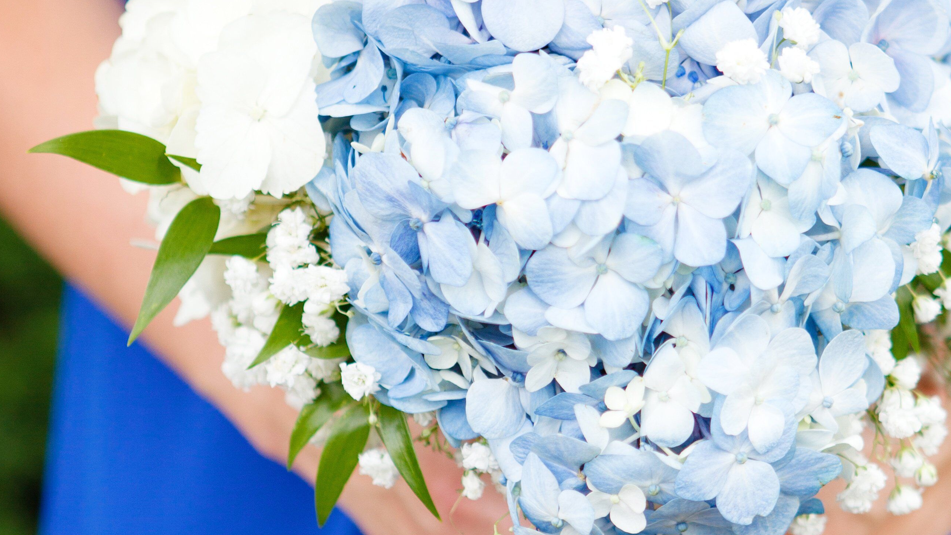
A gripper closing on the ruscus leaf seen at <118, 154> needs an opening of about 1.3cm.
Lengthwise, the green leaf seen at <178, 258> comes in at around 4.3cm.
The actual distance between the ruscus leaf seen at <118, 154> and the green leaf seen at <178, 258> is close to 3.2cm.
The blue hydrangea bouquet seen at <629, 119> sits 50.1cm from the camera.
